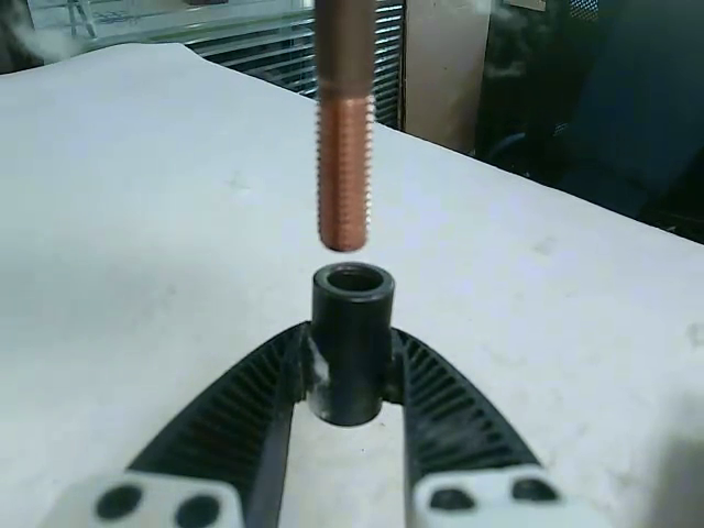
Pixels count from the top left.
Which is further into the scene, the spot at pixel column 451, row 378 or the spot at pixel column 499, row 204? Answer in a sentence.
That would be the spot at pixel column 499, row 204.
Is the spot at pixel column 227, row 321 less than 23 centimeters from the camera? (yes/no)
No.
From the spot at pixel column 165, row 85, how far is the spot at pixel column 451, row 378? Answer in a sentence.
The distance is about 58 centimeters.
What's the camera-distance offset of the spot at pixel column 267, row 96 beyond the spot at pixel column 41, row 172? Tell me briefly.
Close to 18 centimeters.
